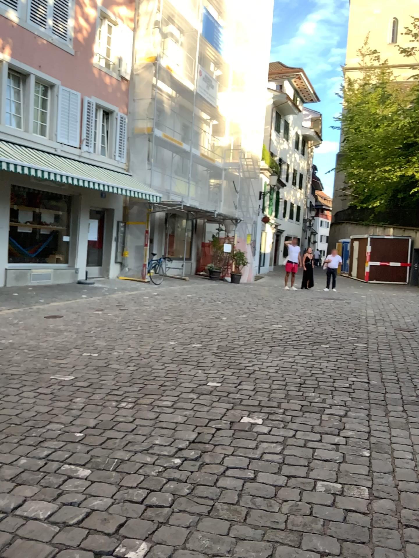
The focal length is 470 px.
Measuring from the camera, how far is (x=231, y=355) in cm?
499

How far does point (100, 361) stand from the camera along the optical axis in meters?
4.71

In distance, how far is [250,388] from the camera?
3.92 metres

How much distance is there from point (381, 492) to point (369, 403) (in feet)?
4.38

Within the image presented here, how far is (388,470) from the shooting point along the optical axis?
2531mm

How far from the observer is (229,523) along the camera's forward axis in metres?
2.07

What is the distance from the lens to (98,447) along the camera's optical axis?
2.80m

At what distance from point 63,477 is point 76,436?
51 centimetres

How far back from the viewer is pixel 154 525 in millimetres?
2055

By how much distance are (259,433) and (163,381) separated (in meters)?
1.30

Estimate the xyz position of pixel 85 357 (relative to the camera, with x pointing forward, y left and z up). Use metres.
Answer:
(4.88, 1.29, -0.88)

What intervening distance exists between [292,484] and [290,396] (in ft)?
4.45

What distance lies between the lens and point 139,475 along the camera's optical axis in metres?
2.46

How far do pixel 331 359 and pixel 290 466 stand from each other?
2405mm

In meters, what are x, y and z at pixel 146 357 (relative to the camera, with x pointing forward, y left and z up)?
(4.89, 0.65, -0.89)

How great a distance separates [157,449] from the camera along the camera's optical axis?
2.77 m

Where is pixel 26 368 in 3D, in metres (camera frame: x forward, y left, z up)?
(4.47, 1.74, -0.91)
